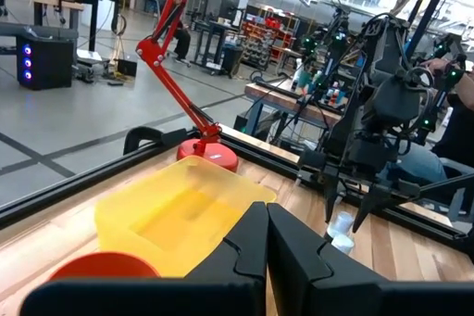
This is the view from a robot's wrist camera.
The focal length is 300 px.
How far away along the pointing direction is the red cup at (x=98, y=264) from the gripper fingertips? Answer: 4.4 in.
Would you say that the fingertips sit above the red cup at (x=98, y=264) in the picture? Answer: Yes.
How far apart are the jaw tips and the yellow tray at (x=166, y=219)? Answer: 16.4 in.
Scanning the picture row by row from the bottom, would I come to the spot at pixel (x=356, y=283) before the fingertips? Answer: Yes.
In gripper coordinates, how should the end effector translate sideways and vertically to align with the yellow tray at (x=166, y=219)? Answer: Left by 5.1 in, down by 7.6 in.
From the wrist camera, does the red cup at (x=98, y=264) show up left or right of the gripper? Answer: Left.
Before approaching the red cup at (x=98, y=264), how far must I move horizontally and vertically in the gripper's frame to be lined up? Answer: Left by 5.0 in, down by 4.2 in.
